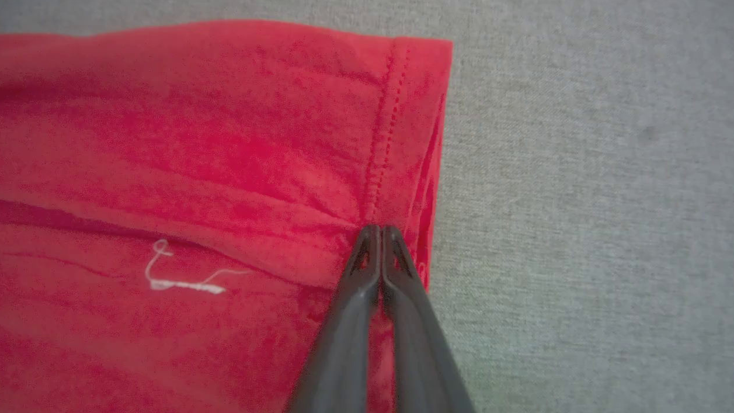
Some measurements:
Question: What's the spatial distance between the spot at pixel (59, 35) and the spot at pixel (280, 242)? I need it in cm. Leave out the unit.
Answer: 12.2

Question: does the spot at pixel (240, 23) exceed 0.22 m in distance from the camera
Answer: no

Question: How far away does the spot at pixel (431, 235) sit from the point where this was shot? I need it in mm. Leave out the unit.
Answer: 99

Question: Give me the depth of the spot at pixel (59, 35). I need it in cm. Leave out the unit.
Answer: 10.6

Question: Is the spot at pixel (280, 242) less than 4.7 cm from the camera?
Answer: no

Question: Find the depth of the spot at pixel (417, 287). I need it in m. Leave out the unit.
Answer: 0.074

